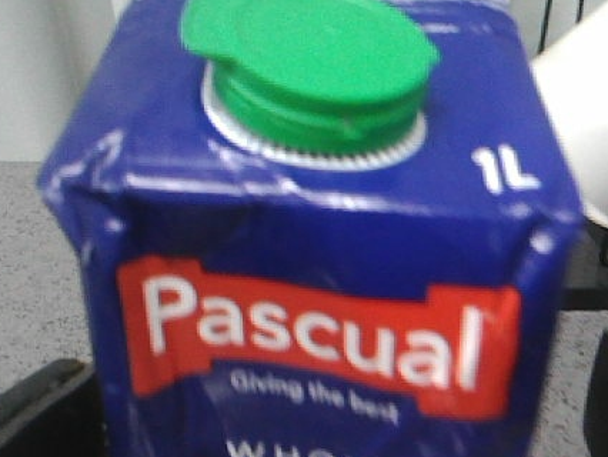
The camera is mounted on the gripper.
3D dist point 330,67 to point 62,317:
32 centimeters.
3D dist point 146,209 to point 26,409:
3 centimeters.
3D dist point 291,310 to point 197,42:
4 centimeters.
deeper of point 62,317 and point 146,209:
Point 62,317.
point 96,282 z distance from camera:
10 centimeters.
